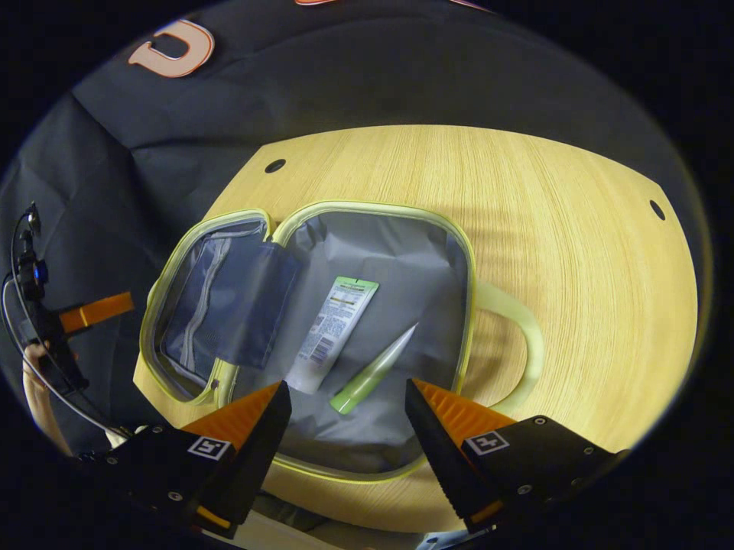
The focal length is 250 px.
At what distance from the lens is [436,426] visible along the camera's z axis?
87 mm

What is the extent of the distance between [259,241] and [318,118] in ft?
1.24

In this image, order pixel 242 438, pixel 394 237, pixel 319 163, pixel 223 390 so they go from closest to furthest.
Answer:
pixel 242 438
pixel 223 390
pixel 394 237
pixel 319 163

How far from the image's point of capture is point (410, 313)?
0.849 feet

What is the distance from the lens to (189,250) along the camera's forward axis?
34.2cm

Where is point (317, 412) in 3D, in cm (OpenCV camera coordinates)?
(-5.0, 16.9, 22.5)

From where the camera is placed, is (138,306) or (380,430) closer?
(380,430)

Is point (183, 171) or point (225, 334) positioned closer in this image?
point (225, 334)

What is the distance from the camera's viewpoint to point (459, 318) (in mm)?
236

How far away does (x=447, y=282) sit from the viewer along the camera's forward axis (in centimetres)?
26.1

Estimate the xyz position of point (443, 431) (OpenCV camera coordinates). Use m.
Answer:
(0.035, 0.075, 0.081)

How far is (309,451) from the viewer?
0.648 ft

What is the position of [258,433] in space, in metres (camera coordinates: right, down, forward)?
(-0.046, 0.080, 0.079)

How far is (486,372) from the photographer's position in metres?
0.22

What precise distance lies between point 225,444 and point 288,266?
0.25 meters

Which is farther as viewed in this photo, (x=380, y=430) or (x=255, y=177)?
(x=255, y=177)

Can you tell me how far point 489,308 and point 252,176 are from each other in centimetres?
57.1

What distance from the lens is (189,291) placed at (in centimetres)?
33.1

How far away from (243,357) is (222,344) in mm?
28

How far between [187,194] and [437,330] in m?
0.81

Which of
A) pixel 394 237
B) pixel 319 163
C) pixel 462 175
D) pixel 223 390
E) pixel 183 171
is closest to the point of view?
pixel 223 390

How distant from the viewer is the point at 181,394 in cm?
21.1

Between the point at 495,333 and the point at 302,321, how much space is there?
22.3cm
